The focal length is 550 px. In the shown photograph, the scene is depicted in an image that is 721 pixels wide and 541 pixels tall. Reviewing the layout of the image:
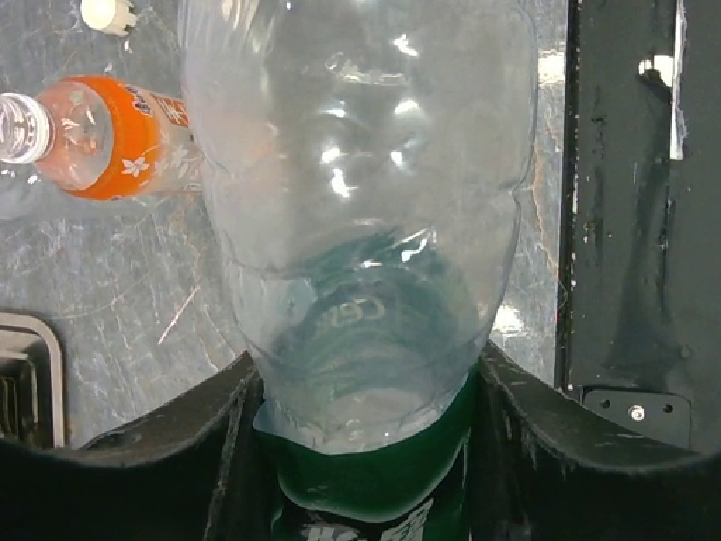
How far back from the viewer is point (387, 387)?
0.08 m

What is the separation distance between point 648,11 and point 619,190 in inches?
4.58

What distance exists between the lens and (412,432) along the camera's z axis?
3.44 inches

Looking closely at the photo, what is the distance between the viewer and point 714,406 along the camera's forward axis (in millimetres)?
363

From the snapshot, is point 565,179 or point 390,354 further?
point 565,179

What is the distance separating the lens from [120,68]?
46.7cm

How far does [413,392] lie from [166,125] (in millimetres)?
264

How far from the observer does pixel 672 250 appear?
35.9 centimetres

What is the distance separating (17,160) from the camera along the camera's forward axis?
24.7 centimetres

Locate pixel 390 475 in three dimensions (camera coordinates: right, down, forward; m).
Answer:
(0.005, 0.033, 0.090)

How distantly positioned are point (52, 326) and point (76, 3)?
28.9cm

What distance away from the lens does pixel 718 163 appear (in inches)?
13.54

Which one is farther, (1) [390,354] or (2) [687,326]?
(2) [687,326]

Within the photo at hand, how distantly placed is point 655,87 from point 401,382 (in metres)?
0.35

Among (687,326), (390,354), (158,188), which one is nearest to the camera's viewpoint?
(390,354)

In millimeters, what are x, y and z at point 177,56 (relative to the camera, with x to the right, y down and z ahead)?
(-148, -174, 448)

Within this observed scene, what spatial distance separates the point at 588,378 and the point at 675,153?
16.4cm

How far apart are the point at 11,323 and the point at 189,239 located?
0.673ft

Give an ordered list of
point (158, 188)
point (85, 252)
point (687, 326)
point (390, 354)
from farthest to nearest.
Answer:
point (85, 252), point (687, 326), point (158, 188), point (390, 354)

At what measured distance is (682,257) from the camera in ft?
1.17

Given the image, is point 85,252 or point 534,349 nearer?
point 534,349

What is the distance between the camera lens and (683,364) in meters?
0.37

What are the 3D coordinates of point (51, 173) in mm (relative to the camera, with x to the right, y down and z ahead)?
(-146, -46, 264)
